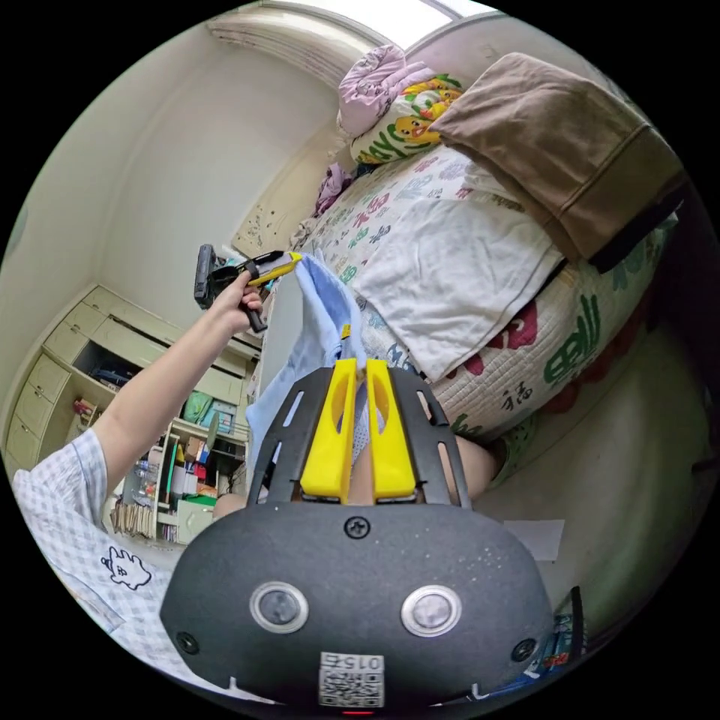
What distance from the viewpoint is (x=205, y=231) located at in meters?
2.000

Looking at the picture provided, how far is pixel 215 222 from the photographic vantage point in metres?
1.969

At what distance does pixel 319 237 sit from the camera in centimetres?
156.8

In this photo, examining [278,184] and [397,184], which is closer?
[397,184]

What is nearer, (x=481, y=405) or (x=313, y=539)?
(x=313, y=539)

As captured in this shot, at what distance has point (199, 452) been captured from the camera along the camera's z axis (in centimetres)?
205.7

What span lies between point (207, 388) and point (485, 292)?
133.22 inches

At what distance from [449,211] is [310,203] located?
8.220 feet

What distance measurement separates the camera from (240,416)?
2774mm

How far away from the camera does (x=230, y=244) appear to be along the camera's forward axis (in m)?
2.219

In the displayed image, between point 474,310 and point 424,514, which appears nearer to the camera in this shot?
point 424,514

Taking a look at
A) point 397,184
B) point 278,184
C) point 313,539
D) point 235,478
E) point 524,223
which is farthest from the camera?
point 235,478

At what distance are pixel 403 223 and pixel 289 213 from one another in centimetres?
241.4

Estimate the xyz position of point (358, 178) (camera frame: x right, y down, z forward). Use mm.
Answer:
(-12, -1965, 1690)

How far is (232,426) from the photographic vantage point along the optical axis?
2644mm

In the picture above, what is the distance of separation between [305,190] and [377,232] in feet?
7.097

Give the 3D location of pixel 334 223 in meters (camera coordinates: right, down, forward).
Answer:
(-0.198, -1.124, 1.427)

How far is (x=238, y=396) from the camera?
2.959 metres

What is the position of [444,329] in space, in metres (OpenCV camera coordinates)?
(0.149, -0.064, 0.347)

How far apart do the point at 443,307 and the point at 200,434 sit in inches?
116.96

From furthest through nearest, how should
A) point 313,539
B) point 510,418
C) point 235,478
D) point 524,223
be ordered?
point 235,478 > point 510,418 > point 524,223 > point 313,539

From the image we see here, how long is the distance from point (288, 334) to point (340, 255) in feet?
1.491

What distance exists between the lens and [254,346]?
2702 mm
